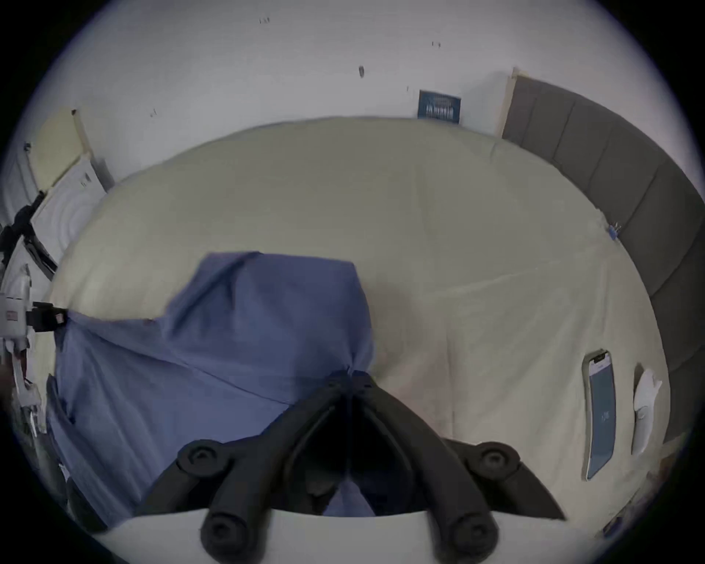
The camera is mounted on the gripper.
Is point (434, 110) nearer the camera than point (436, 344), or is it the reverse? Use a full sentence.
In the depth comparison of point (434, 110) and point (436, 344), the closer one is point (436, 344).
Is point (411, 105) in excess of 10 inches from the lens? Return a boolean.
true
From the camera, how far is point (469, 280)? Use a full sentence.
Relative to the camera, point (469, 280) sits at a depth of 6.8 inches.
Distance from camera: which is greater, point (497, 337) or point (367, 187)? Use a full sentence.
Comparing point (497, 337) with point (367, 187), the object at greater depth is point (367, 187).
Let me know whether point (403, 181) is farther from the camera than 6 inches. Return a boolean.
true
